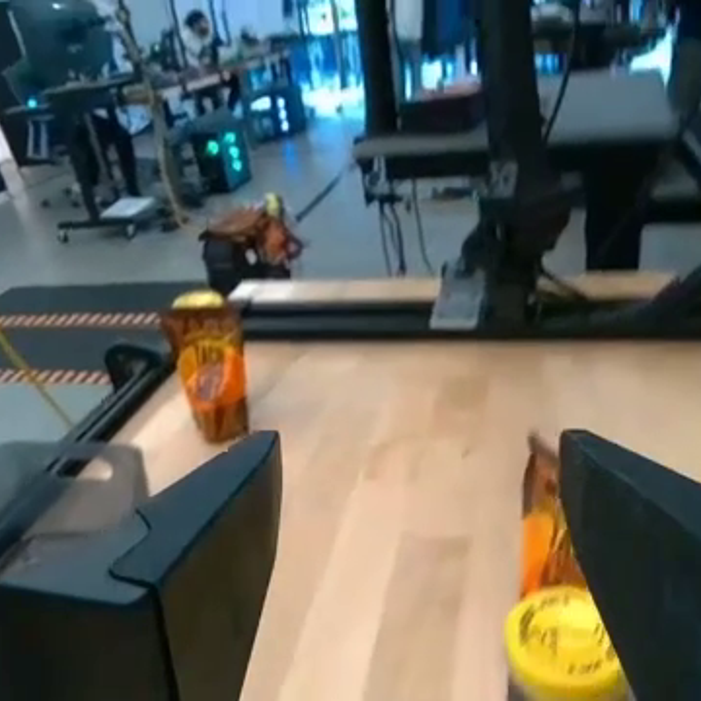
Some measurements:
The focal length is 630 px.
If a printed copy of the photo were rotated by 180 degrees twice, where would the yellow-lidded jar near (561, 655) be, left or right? Right
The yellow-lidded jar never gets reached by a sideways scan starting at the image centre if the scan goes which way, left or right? Left
